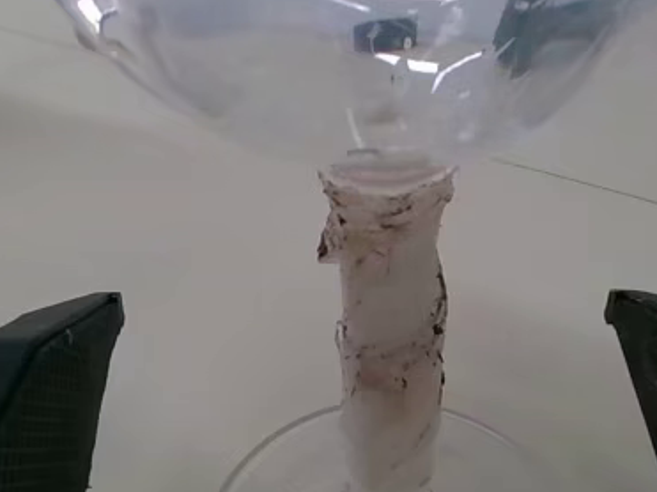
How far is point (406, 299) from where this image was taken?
0.329 feet

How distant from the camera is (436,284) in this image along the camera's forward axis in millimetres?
102

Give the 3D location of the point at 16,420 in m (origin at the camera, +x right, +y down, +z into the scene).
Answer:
(-0.029, 0.016, 0.064)

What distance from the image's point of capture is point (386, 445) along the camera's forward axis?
116 mm

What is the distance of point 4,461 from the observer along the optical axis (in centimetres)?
6.1

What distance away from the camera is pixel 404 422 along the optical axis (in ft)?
0.37

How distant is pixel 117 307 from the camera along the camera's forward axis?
97mm

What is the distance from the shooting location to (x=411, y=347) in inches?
4.12

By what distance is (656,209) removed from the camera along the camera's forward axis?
0.24m

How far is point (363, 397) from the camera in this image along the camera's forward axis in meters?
0.11
